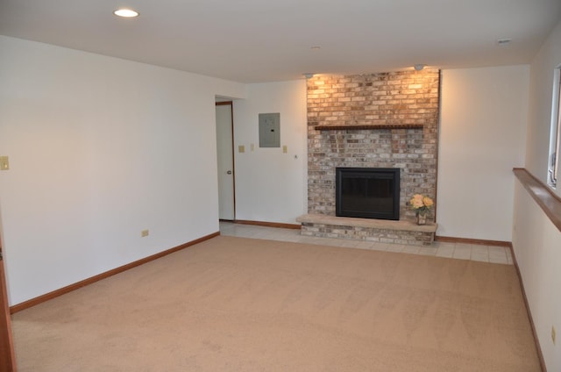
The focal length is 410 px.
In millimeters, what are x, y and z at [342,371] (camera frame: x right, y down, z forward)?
(400, 1199, 2670)

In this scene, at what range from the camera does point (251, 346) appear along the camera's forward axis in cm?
302

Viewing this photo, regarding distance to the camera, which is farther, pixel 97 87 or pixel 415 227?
pixel 415 227

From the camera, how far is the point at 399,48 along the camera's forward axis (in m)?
4.23

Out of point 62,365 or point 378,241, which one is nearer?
point 62,365

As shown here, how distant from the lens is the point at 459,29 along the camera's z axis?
3.46m

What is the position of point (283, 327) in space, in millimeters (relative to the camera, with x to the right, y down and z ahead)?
(24, 1127, 3287)

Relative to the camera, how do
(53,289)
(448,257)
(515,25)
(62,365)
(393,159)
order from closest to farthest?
(62,365) → (515,25) → (53,289) → (448,257) → (393,159)

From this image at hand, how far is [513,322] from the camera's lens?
10.9ft

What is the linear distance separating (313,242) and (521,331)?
3.16 m

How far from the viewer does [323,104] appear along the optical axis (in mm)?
6391

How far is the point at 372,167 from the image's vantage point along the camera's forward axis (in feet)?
20.4

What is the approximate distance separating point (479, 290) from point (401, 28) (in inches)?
101

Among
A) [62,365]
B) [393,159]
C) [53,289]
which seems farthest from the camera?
[393,159]

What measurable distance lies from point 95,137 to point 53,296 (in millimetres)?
1638

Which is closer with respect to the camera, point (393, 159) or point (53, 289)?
point (53, 289)

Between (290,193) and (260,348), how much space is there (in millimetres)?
4064

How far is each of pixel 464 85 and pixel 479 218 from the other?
72.3 inches

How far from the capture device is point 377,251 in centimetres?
546

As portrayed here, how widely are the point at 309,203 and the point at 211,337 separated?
12.5 ft

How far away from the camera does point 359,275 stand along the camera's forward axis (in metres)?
4.54

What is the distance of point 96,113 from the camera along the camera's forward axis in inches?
171

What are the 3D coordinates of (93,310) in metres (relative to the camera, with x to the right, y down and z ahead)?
(-1.66, 1.10, 3.67)
